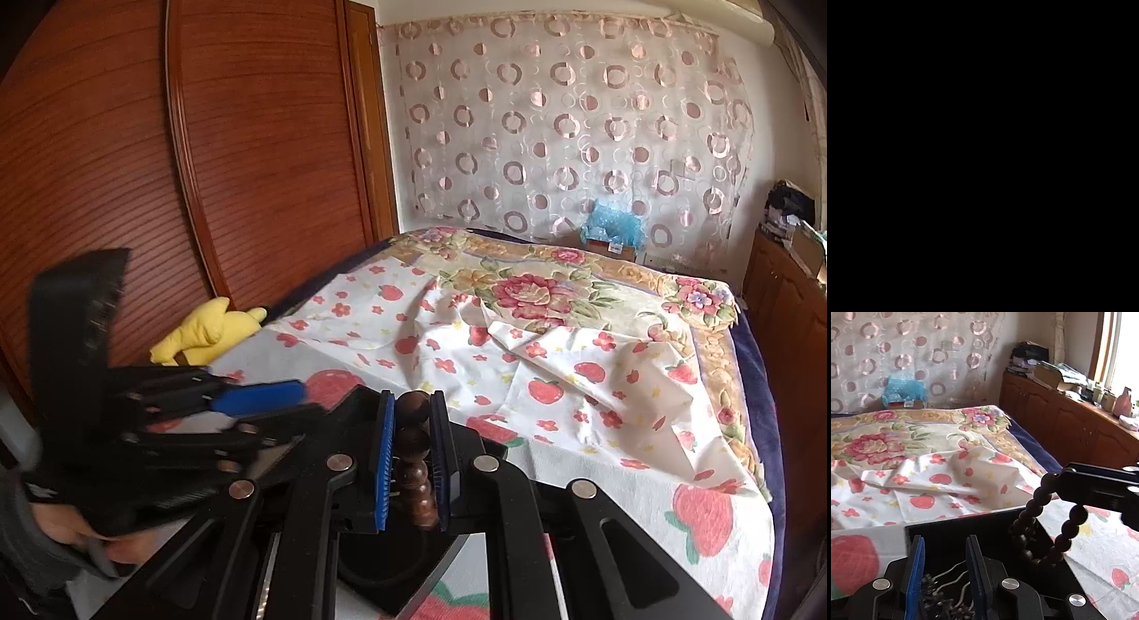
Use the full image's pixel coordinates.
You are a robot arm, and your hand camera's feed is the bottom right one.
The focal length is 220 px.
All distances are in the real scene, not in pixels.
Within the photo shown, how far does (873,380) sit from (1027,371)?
1.369 meters

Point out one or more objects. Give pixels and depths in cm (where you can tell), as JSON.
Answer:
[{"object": "wooden cabinet", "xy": [1072, 421], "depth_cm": 149.5}, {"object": "black jewelry tray", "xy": [961, 530], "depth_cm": 19.4}, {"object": "bracelet", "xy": [1039, 530]}, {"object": "blue jeweled hair comb", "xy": [955, 614], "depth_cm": 15.4}]

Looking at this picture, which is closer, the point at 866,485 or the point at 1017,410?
the point at 866,485

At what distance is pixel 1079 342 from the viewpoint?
5.555 feet

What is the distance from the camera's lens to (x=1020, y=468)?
0.734 meters

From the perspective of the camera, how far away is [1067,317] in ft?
5.579

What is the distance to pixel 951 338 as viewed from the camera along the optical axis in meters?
1.707

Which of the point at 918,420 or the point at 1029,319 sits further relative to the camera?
the point at 1029,319

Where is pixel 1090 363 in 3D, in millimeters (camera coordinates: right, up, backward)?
(962, 914, -1659)

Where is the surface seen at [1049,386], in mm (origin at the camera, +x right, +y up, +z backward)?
(532, 633, -1652)

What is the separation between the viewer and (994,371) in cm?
207.1

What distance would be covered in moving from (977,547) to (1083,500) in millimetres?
68

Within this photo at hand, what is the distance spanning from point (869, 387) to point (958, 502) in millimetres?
1529

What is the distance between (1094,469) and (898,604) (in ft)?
0.436

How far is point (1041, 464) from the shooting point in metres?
1.023

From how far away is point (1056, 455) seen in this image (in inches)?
65.88

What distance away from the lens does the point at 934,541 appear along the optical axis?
0.186m

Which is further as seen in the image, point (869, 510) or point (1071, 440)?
point (1071, 440)
